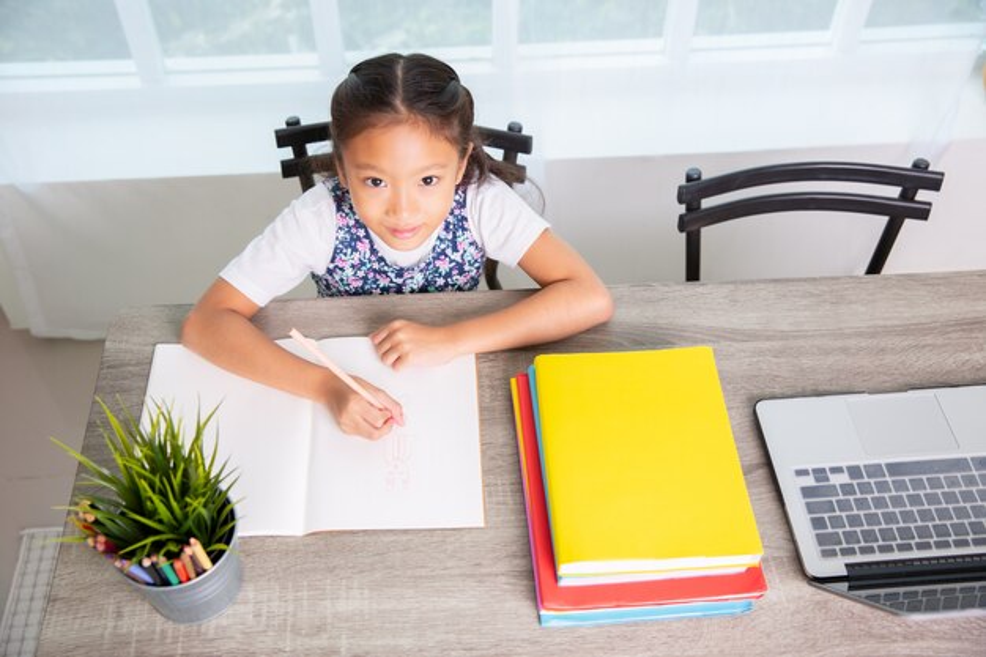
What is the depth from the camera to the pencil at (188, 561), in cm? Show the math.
Opposite edges: (184, 545), (189, 581)
Physical span across the view ≈ 3.1 cm
Span in the image = √((189 − 184)² + (581 − 545)²) = 36 px
Focal length ≈ 820 px
Depth = focal length × physical span ÷ span in the image = 820 × 3.1 ÷ 36 = 70.6 cm
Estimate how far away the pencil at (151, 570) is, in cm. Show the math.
Opposite edges: (145, 558), (163, 586)
Physical span across the view ≈ 2.8 cm
Span in the image = √((163 − 145)² + (586 − 558)²) = 33 px
Depth = focal length × physical span ÷ span in the image = 820 × 2.8 ÷ 33 = 69.6 cm
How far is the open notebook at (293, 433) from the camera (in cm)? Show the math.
Opposite edges: (144, 414), (478, 401)
Physical span across the view ≈ 35.9 cm
Span in the image = √((478 − 144)² + (414 − 401)²) = 334 px
Depth = focal length × physical span ÷ span in the image = 820 × 35.9 ÷ 334 = 88.1 cm
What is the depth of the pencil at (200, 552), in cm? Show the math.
Opposite edges: (190, 538), (209, 570)
Physical span across the view ≈ 3.1 cm
Span in the image = √((209 − 190)² + (570 − 538)²) = 37 px
Depth = focal length × physical span ÷ span in the image = 820 × 3.1 ÷ 37 = 68.7 cm
